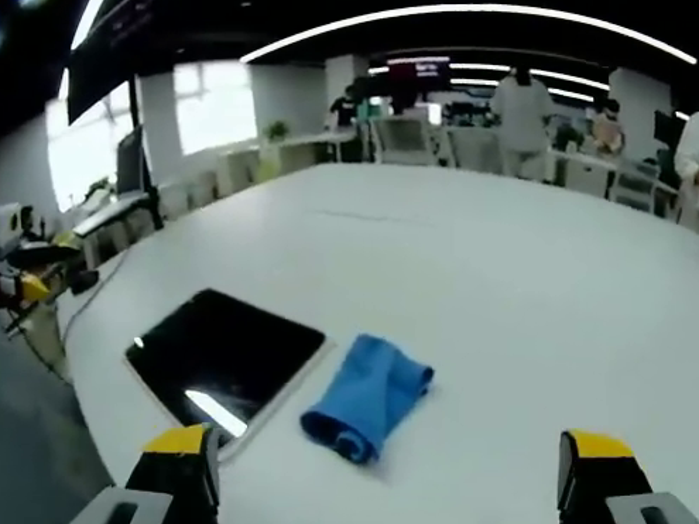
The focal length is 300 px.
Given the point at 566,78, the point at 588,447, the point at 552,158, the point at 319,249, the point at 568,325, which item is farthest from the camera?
the point at 566,78

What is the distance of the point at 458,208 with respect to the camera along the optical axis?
62.1cm

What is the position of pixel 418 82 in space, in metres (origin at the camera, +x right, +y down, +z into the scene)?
(0.614, -1.769, 2.473)

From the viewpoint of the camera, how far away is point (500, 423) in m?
0.176

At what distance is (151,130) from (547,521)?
527.3 centimetres

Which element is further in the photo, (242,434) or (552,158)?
(552,158)

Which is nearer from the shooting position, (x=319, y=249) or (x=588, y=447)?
(x=588, y=447)

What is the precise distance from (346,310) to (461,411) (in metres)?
0.169

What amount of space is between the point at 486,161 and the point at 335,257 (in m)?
1.558

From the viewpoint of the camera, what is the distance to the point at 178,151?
4.060 meters

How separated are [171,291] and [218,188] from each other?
498.2cm

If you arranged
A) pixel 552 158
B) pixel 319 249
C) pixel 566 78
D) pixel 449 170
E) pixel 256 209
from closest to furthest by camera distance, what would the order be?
1. pixel 319 249
2. pixel 256 209
3. pixel 449 170
4. pixel 552 158
5. pixel 566 78

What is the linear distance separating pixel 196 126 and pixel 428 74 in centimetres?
378.8

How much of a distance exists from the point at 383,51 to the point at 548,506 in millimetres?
7072

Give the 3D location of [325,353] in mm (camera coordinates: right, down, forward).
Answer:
(-23, 84, 266)

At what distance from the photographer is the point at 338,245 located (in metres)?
0.487

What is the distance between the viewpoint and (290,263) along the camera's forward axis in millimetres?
446

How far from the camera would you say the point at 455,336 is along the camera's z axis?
267 millimetres

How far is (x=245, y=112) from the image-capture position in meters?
4.885

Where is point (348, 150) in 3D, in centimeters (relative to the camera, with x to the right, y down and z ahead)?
(-4.7, -171.0, 434.5)

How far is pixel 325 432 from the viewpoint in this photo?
0.185 m

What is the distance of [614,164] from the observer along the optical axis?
187.8 cm

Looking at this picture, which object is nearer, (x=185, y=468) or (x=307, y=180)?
(x=185, y=468)
